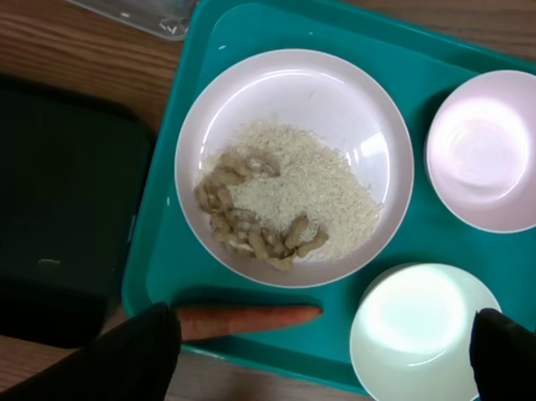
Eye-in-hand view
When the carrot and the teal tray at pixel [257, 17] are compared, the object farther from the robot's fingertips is the teal tray.
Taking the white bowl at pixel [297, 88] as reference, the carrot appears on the left side in the photo.
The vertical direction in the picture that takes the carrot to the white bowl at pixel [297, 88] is up.
